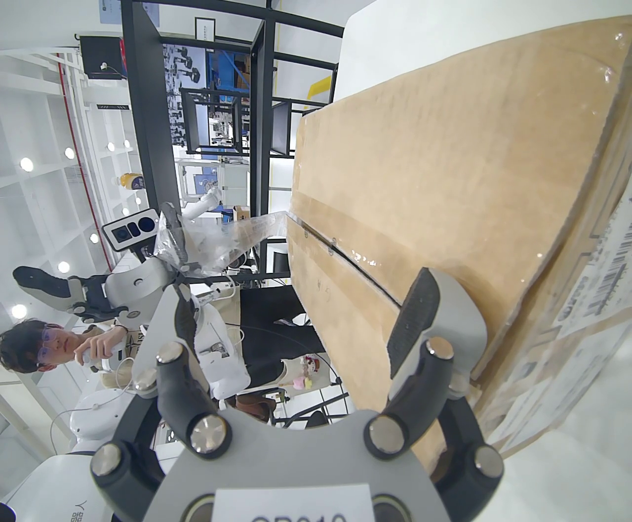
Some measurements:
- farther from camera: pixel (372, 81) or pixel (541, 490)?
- pixel (372, 81)
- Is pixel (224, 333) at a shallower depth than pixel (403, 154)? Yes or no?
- no
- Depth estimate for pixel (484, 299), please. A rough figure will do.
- 9 cm
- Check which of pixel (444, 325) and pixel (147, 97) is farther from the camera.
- pixel (147, 97)
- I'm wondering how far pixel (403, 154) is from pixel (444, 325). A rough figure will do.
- 9 cm
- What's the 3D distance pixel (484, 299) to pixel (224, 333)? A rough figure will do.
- 37 cm
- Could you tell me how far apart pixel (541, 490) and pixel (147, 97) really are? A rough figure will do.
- 104 cm
